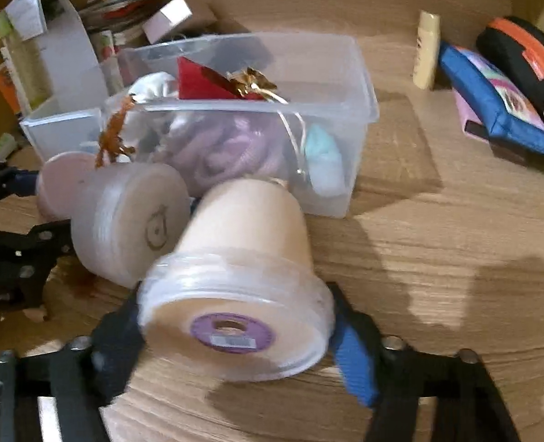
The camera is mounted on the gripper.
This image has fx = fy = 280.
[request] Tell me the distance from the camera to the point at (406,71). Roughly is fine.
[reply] 33 cm.
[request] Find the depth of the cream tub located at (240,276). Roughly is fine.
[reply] 8 cm.
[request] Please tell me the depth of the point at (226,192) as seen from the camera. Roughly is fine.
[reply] 12 cm.
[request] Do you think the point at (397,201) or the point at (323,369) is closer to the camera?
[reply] The point at (323,369).
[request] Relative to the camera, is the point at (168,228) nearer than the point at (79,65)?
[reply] Yes.
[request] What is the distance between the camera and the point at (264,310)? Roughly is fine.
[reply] 8 cm.
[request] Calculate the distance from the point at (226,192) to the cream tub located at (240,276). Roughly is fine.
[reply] 5 cm.
